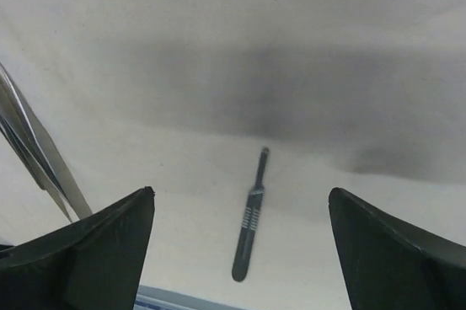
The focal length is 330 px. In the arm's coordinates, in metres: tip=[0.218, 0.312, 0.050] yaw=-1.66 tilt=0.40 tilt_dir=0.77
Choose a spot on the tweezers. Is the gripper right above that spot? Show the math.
Tweezers: at (0, 97)
Where the gripper would land: (260, 155)
Offset right in the image ~ -0.170 m
Offset up in the image ~ 0.012 m
Image right, in the arm's axes = (cos(yaw), sin(yaw)) = (cos(-1.66), sin(-1.66)) = (-0.089, -0.996)
Image up, in the arm's axes = (-sin(yaw), cos(yaw)) = (0.996, -0.089)
Move = offset right * image right + offset up * image up = -0.170 * (-0.089, -0.996) + 0.012 * (0.996, -0.089) = (0.027, 0.168) m
New position = tip + move = (0.218, 0.312) + (0.027, 0.168) = (0.245, 0.480) m
Length of the move = sqrt(0.027**2 + 0.168**2) = 0.170 m
Lined up (within 0.02 m)? 0.170 >= 0.02, so no
